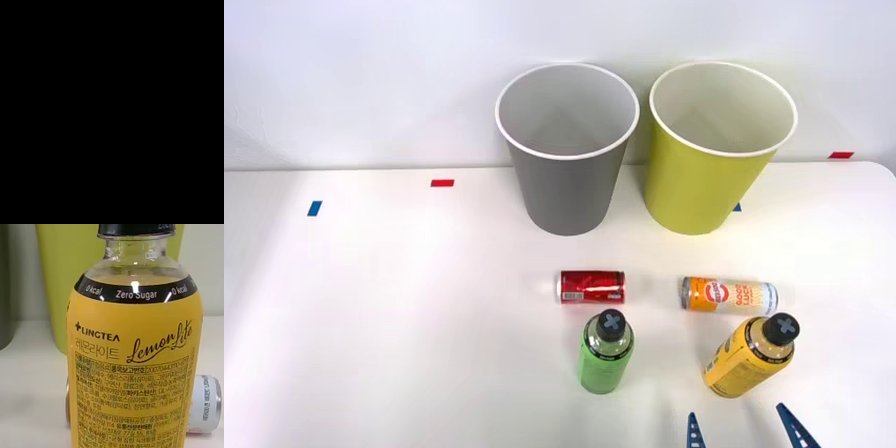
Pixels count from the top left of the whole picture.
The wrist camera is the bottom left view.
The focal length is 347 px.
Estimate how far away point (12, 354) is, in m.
0.49
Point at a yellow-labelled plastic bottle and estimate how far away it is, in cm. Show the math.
Position in the image: (132, 392)
Opposite edges: (68, 367), (195, 367)
Size in pixels = 195 − 68 = 127 px
True size ≈ 5.9 cm
Depth = focal length × true size / size in pixels = 347 × 5.9 / 127 = 16.1 cm
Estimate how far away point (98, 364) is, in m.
0.15
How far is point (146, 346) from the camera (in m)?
0.14
